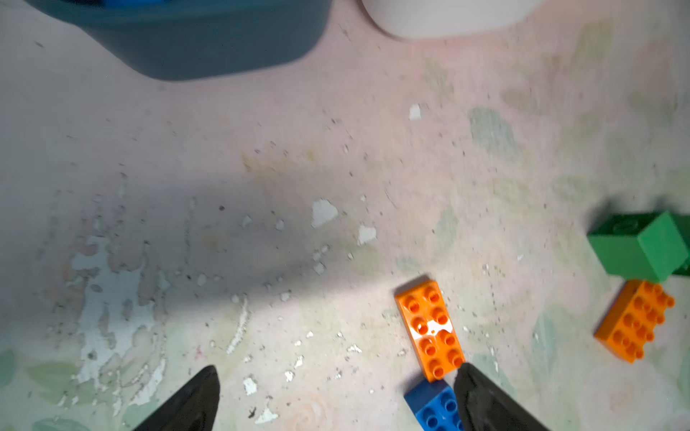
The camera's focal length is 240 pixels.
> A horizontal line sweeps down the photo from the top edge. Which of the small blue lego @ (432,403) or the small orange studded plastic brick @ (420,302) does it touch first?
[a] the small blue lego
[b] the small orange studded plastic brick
b
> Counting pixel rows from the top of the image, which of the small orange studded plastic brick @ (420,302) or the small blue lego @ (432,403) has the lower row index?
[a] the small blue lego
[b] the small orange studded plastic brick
b
